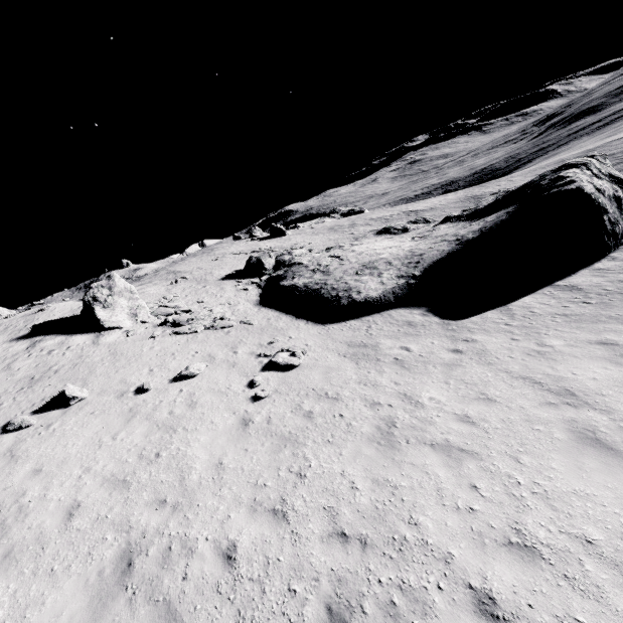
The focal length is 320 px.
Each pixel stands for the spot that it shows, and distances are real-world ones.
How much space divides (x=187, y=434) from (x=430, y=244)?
19416 mm

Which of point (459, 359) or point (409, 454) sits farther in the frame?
point (459, 359)

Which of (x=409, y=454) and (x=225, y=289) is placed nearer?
(x=409, y=454)

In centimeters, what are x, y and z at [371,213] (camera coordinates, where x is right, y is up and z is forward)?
(1258, 2041, 6725)

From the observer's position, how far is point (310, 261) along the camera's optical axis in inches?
1040

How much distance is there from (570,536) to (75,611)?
798cm

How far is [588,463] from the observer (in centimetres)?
605

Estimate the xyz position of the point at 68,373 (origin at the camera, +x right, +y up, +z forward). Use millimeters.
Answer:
(-10744, -2757, 14184)

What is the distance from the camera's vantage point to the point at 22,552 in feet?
21.3

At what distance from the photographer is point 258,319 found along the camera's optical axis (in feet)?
63.8

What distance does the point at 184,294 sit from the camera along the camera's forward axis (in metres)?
25.8

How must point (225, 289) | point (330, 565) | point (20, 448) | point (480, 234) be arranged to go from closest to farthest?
point (330, 565), point (20, 448), point (480, 234), point (225, 289)

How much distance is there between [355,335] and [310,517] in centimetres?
961

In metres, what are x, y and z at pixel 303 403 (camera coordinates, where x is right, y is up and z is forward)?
(-0.26, -2.90, 10.22)

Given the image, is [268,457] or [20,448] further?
[20,448]

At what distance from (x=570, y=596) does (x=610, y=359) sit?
7440mm

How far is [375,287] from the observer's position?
18681mm

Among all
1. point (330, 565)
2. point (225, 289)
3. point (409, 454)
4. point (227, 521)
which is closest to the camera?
point (330, 565)

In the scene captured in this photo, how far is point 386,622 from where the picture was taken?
14.5ft

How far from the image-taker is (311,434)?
28.3 feet

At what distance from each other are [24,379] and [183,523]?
12.4m

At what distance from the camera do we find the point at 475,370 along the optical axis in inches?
396

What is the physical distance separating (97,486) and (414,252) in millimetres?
20137
